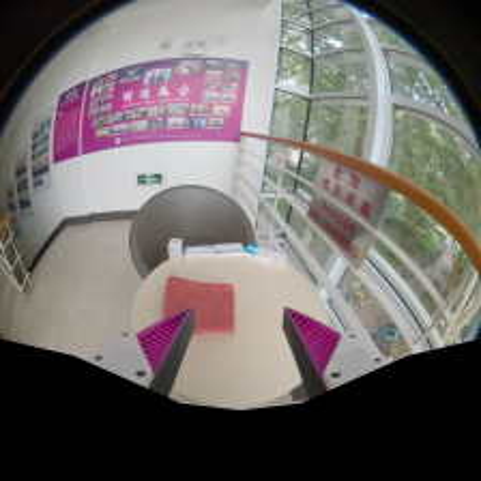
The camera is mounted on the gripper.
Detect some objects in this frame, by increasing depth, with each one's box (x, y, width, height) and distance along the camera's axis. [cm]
- red cloth: [163, 277, 71, 58]; 48.0 cm
- white box: [167, 238, 16, 24]; 62.7 cm
- white toothpaste box: [185, 245, 30, 13]; 69.2 cm
- white toothpaste box: [245, 245, 41, 23]; 70.7 cm
- white toothpaste box: [215, 243, 30, 15]; 72.1 cm
- gray chair: [129, 185, 127, 92]; 126.7 cm
- green exit sign: [137, 174, 24, 11]; 213.9 cm

